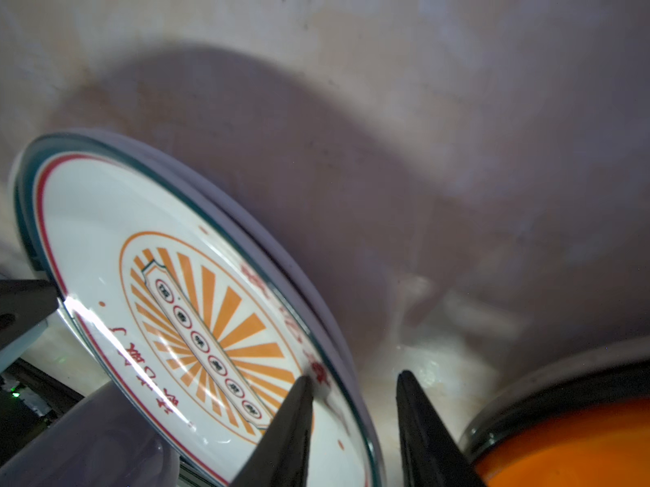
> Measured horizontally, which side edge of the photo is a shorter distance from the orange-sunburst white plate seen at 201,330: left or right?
left
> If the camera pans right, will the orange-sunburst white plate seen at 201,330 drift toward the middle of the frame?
no
